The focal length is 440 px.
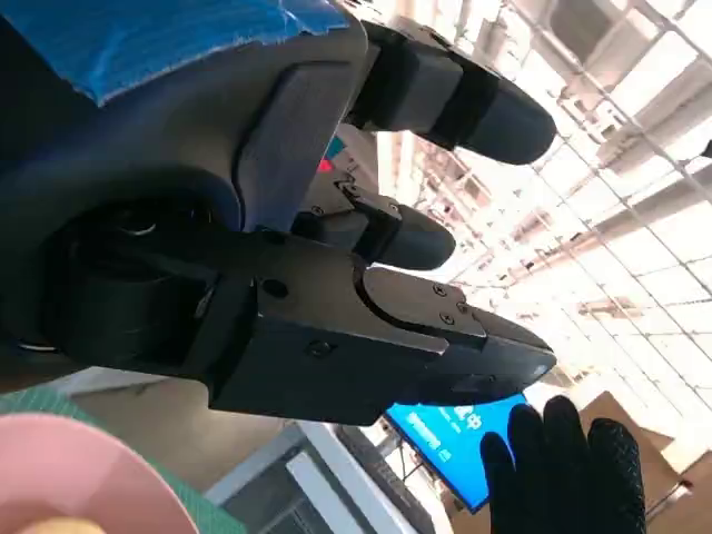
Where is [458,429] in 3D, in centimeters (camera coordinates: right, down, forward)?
(29.8, 45.7, 124.2)

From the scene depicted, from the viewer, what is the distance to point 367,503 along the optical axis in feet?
3.405

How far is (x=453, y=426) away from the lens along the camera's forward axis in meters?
1.239

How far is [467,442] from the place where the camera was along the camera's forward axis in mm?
1239

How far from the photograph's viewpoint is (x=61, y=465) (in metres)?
0.321

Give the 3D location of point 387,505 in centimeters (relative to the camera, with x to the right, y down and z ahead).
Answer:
(8.1, 57.8, 106.3)

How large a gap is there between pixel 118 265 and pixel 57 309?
17 mm

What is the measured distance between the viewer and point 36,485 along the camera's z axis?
314 millimetres

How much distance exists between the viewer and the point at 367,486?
1041mm

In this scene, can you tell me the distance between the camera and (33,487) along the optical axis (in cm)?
31.3

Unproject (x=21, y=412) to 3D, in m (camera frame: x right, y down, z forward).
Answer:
(-0.284, 0.121, 0.368)

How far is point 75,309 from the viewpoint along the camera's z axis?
6.4 centimetres

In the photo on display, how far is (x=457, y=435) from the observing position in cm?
123.7
